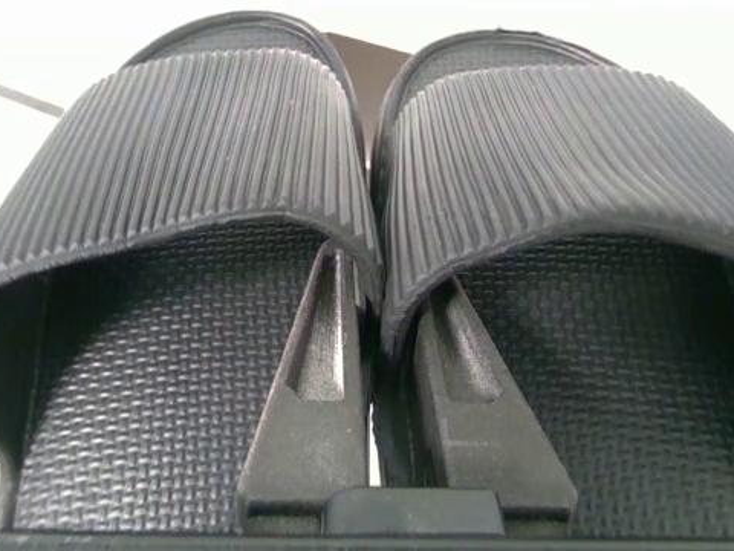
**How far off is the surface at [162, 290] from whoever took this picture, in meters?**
0.150 m

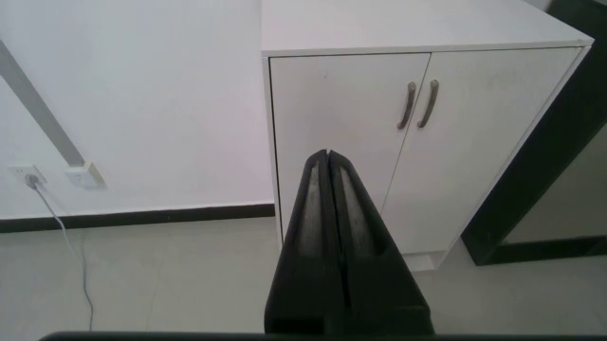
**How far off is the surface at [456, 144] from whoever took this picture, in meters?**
0.653 m

